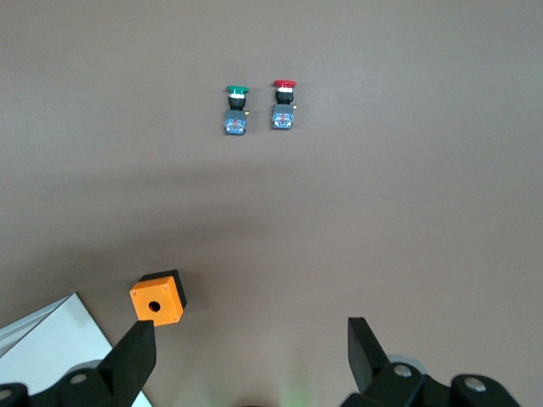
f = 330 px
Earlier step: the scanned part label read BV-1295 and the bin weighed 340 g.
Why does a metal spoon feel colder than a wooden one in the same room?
Metal conducts heat away from your hand faster than wood does.

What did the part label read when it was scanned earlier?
The part label read BV-1295.

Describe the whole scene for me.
Two small items, one with a green top and one with a red top, stand side by side on a plain grey-beige surface. An orange and black block with a dark round hole is nearer the camera, close to a white angular object at the lower left. Two black gripper fingers reach in from the bottom corners.

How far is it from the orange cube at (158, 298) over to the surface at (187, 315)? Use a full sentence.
The Euclidean distance from the orange cube at (158, 298) to the surface at (187, 315) measures 10.2 cm.

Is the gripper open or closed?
The gripper is open, with its two black fingers far apart.

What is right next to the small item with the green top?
A similar item with a red top

